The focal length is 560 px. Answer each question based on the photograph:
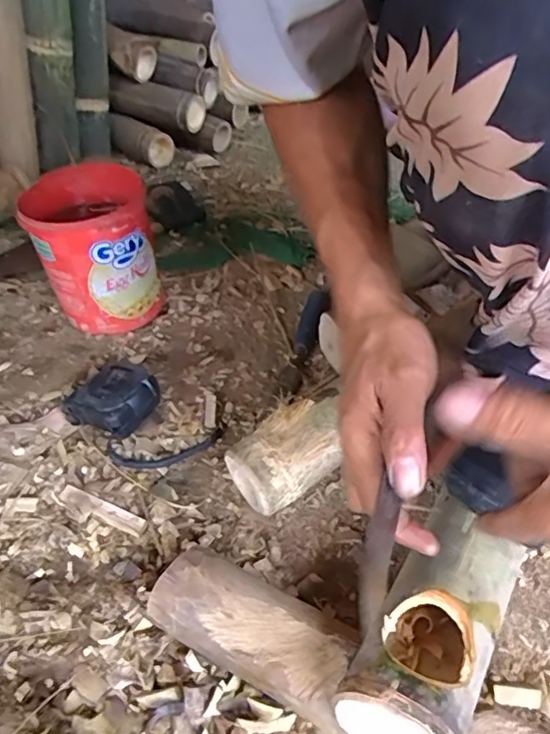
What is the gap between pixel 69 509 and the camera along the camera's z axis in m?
0.509

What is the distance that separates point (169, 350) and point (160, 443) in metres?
0.155

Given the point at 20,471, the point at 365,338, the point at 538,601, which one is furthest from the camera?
the point at 20,471

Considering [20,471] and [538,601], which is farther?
[20,471]

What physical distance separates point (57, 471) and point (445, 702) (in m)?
0.401

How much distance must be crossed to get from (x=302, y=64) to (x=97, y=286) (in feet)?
1.281

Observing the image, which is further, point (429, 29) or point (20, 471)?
point (20, 471)

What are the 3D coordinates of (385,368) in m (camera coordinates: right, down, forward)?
(0.060, 0.002, 0.302)

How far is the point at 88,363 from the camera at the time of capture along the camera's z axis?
0.667 meters

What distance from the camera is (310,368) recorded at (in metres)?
0.649

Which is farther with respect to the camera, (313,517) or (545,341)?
(313,517)

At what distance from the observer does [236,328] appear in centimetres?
71.8

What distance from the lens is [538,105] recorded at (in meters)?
0.175

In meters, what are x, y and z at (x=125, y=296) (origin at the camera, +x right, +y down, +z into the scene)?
(-0.178, -0.083, 0.675)

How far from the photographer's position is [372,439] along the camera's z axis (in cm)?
30.9

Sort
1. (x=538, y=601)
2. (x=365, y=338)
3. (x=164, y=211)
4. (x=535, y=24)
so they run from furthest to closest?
(x=164, y=211) > (x=538, y=601) > (x=365, y=338) > (x=535, y=24)

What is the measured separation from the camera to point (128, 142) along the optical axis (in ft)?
3.512

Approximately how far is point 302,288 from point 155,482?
0.361m

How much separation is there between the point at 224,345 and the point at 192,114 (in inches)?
21.07

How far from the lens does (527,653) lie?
0.418 m

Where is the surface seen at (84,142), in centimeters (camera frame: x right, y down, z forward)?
(-33.9, -39.7, 103.0)

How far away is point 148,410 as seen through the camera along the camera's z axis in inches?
22.84

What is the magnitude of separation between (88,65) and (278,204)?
40.6 cm
